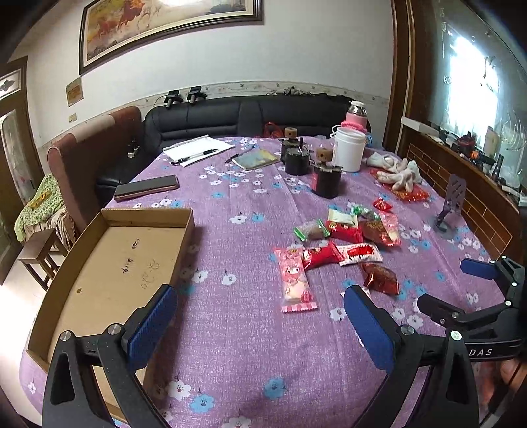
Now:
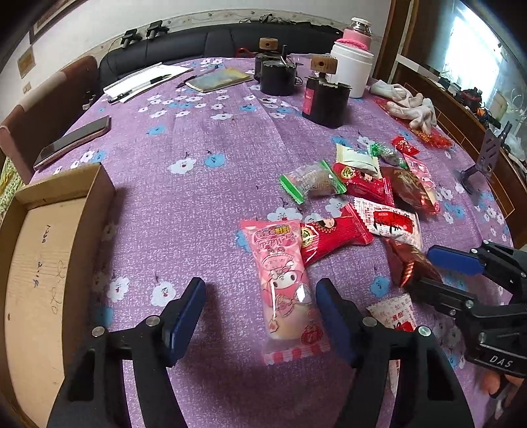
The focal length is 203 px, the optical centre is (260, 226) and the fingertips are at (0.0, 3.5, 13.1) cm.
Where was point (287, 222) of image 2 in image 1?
[296, 248]
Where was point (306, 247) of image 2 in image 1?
[305, 260]
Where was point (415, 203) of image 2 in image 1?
[379, 241]
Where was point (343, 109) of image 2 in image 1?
[336, 185]
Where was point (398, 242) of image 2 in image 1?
[367, 263]
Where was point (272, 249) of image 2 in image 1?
[288, 258]
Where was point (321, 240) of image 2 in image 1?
[313, 257]
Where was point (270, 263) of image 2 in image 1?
[287, 263]
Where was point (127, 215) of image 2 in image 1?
[205, 241]
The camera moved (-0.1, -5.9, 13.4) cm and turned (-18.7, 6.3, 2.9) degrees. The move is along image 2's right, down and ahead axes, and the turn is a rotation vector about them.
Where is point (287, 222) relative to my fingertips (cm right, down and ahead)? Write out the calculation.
In image 1: (296, 248)
Lens distortion: small
Without the rotation = (296, 248) rotated by (18.7, -6.3, -2.9) degrees = (273, 180)
Disparity in y = 180 - 222 = -42 px
Pixels from centre = 180 - 226 = -46 px
Depth = (focal length * move down - pixels from centre * move ahead) / disparity = (203 * (-5.9) - (-46) * 13.4) / (-42) = (-1197.7 - (-616.4)) / (-42) = -581.3 / (-42) = 13.8 cm
Right of the camera = (x - centre x) * depth / focal length = (287 - 260) * 13.8 / 203 = 1.8 cm
Down from the camera = (y - centre y) * depth / focal length = (222 - 226) * 13.8 / 203 = -0.3 cm
Offset = (right, down, depth) - fingertips = (1.8, -0.3, 13.8) - (0.0, 3.5, 13.1) = (1.8, -3.8, 0.7) cm
Is that point where the fingertips would close? no
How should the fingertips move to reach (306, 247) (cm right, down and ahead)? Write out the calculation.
In image 1: (305, 260)
Lens distortion: small
Without the rotation = (305, 260) rotated by (18.7, -6.3, -2.9) degrees = (282, 191)
Disparity in y = 191 - 247 = -56 px
Pixels from centre = 191 - 226 = -35 px
Depth = (focal length * move down - pixels from centre * move ahead) / disparity = (203 * (-5.9) - (-35) * 13.4) / (-56) = (-1197.7 - (-469)) / (-56) = -728.7 / (-56) = 13.0 cm
Right of the camera = (x - centre x) * depth / focal length = (306 - 260) * 13.0 / 203 = 2.9 cm
Down from the camera = (y - centre y) * depth / focal length = (247 - 226) * 13.0 / 203 = 1.3 cm
Offset = (right, down, depth) - fingertips = (2.9, 1.3, 13.0) - (0.0, 3.5, 13.1) = (2.9, -2.2, -0.1) cm
Is that point where the fingertips would close? no
